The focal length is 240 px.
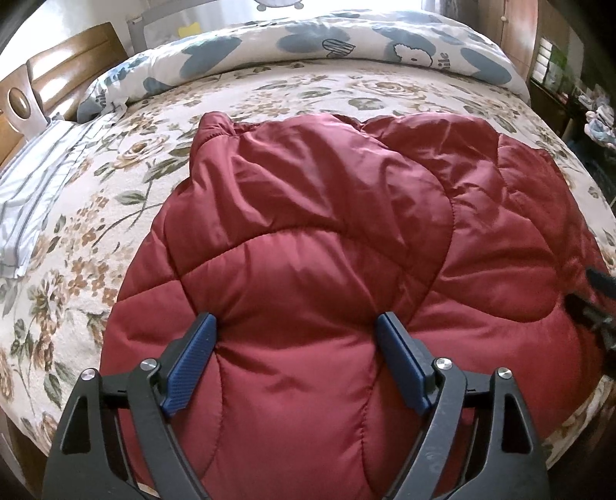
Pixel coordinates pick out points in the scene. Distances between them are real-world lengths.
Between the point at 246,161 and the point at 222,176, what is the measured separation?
0.068ft

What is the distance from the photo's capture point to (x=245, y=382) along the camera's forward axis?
9.5 cm

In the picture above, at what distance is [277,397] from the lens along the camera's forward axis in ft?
0.292

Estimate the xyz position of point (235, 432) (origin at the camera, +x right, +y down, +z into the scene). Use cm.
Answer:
(-2.7, 7.9, 8.0)

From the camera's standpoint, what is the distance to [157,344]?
10.1 cm

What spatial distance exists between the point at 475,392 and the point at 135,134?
0.687 meters

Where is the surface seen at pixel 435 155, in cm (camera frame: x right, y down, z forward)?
(10.2, -7.1, 14.3)

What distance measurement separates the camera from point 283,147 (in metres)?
0.153

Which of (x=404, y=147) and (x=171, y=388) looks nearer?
(x=171, y=388)

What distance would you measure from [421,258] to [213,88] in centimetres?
67.7

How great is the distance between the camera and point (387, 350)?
0.095m

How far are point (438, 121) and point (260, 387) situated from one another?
0.223 m

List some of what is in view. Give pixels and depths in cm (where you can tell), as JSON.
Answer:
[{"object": "wooden headboard", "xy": [69, 65]}, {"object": "flowered bed cover", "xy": [116, 215], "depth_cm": 28.4}, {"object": "cupboard", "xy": [520, 32]}, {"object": "dark red quilted puffer jacket", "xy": [327, 239], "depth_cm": 12.0}, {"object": "rolled duvet", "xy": [327, 46]}, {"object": "striped pillow", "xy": [35, 185]}]

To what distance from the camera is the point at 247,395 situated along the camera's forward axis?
0.296ft

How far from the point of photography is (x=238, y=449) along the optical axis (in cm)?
7.4

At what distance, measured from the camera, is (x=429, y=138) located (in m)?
0.150

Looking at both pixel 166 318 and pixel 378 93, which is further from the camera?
pixel 378 93

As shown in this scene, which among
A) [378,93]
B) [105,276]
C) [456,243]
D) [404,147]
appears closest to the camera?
[456,243]
